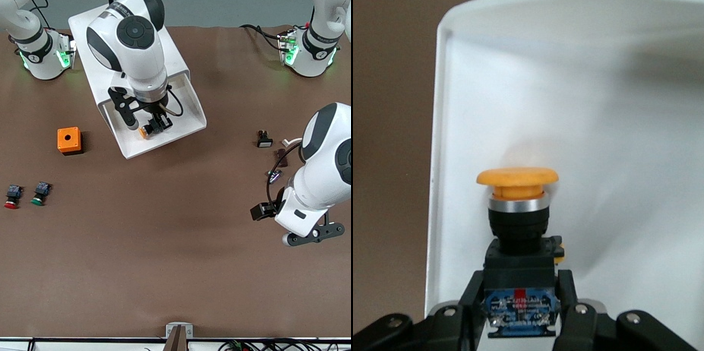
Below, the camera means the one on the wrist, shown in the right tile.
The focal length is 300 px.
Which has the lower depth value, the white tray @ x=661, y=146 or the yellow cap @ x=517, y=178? the yellow cap
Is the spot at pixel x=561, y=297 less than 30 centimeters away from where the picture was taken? yes
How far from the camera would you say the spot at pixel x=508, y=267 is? roughly 13.1 centimeters
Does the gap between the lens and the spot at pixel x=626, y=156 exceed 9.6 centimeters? yes
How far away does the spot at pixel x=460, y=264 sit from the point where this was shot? roughly 18.7 centimeters
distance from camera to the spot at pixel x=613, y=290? roughly 18.5 centimeters
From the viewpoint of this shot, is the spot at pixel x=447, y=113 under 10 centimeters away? no
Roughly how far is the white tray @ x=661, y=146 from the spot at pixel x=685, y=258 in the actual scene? roughly 7.2 centimeters
